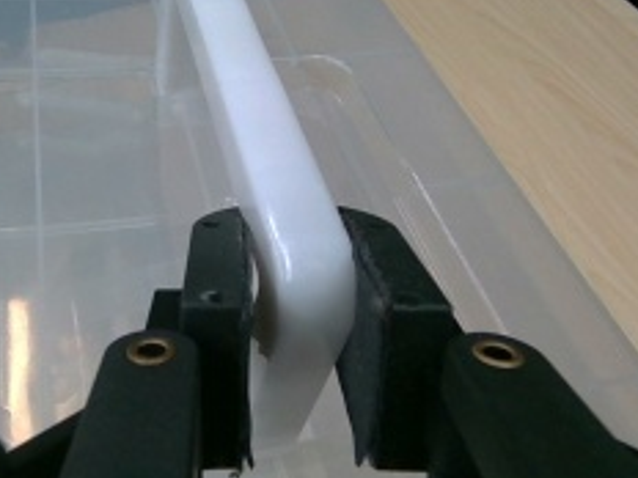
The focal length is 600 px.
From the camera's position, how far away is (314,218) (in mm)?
97

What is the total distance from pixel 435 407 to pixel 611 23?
1.710 feet

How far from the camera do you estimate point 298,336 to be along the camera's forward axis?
0.092 meters

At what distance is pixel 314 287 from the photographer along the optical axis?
0.091 metres

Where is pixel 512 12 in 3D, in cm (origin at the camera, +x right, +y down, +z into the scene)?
(16.1, -19.1, 52.1)

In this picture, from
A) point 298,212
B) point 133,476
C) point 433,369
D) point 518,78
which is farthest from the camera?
point 518,78

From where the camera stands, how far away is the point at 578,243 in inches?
15.24

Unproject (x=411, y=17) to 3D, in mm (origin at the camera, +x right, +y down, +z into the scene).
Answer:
(78, -191, 522)

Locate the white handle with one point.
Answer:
(254, 157)

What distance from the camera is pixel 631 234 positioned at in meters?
0.391

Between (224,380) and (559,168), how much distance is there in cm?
39.1

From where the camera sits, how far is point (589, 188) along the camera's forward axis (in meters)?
0.412

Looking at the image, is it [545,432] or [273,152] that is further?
[273,152]

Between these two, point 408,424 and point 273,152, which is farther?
point 273,152

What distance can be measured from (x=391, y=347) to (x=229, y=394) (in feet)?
0.070

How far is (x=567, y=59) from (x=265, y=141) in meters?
0.436

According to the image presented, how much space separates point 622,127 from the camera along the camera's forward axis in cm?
44.3

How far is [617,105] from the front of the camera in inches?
17.95
